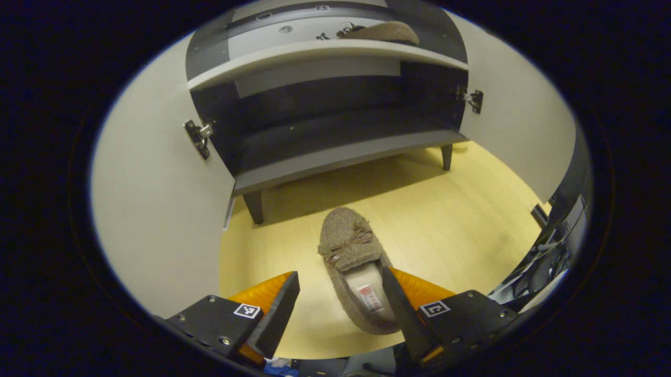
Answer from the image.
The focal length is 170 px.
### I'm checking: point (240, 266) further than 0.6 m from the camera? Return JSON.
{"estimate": false}

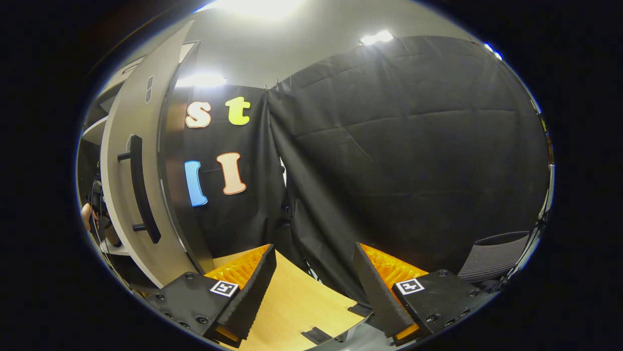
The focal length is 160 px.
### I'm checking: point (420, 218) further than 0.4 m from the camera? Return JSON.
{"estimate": true}

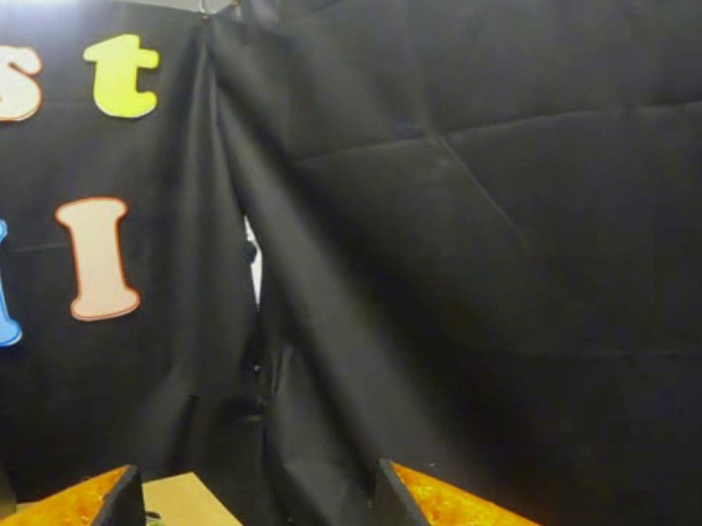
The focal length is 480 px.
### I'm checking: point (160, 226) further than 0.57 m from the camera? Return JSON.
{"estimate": true}

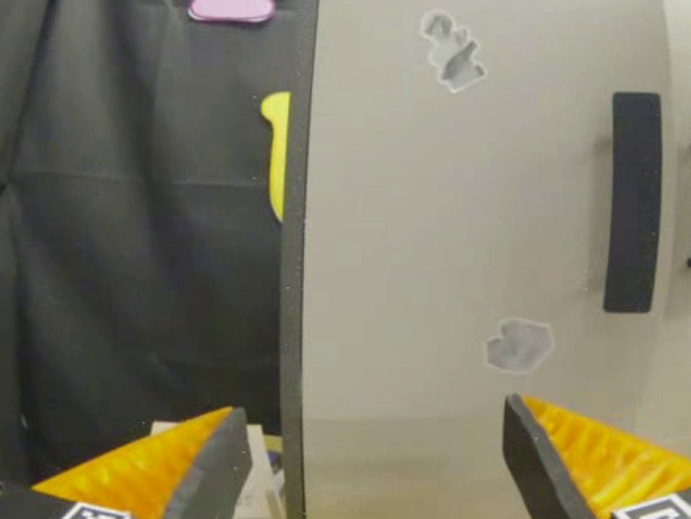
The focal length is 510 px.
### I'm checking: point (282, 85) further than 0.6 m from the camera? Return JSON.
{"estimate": true}

